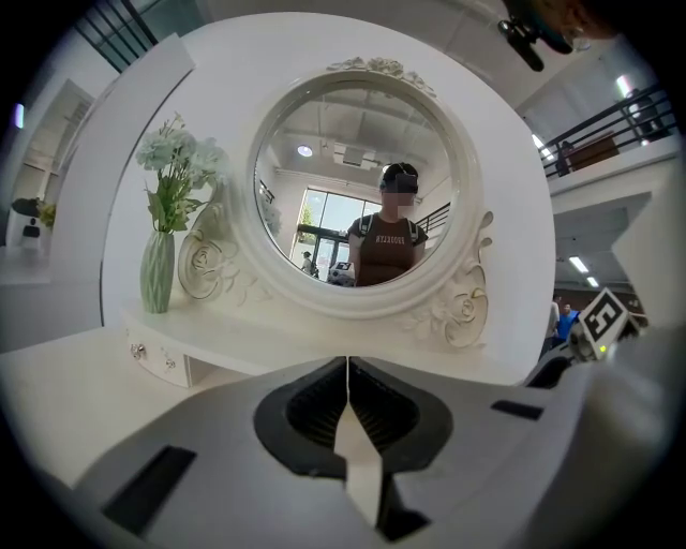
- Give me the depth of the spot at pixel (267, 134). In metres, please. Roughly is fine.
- 0.27 m
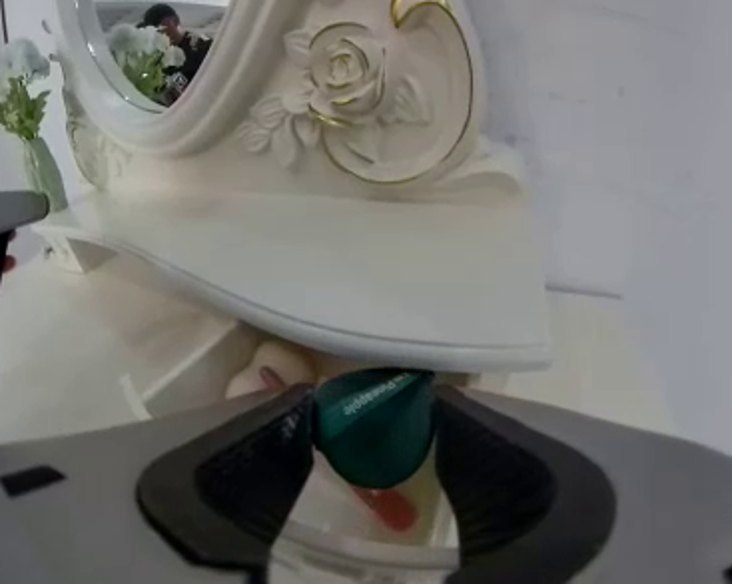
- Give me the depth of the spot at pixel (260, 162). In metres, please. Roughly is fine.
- 0.25 m
